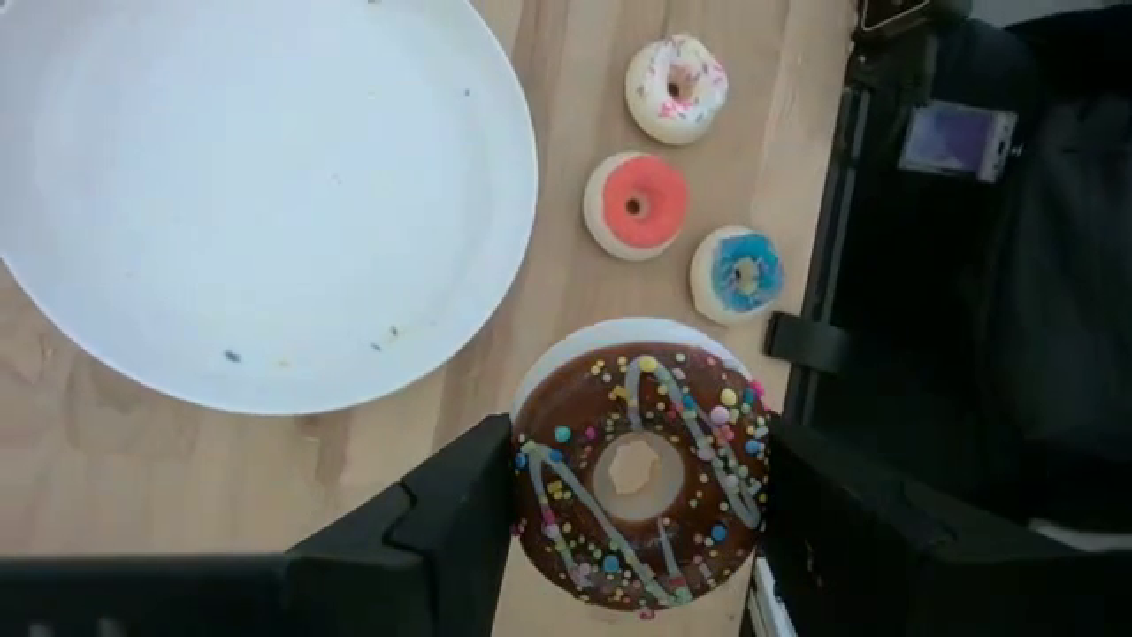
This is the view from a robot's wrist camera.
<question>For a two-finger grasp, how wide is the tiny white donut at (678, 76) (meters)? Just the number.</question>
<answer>0.050</answer>
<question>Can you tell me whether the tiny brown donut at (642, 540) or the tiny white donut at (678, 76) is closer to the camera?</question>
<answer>tiny brown donut</answer>
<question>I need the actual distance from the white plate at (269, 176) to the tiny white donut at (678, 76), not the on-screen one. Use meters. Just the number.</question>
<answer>0.194</answer>
